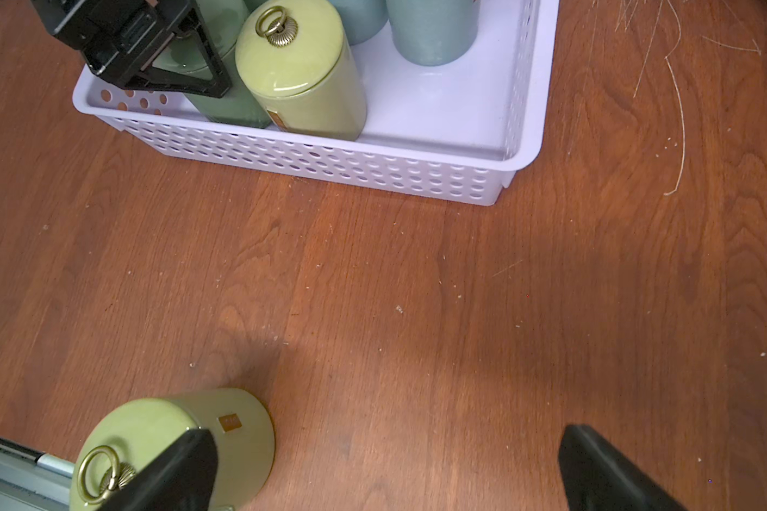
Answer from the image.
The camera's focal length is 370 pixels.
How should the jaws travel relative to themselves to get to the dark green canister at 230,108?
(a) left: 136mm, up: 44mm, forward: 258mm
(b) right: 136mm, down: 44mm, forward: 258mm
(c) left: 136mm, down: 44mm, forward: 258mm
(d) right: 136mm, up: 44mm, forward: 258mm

a

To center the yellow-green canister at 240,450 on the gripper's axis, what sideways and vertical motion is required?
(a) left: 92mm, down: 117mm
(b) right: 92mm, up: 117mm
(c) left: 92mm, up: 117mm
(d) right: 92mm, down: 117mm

a

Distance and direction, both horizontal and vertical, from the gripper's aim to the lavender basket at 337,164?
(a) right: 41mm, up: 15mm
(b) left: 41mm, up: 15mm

b

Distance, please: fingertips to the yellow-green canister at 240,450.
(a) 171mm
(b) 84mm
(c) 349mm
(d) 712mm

a

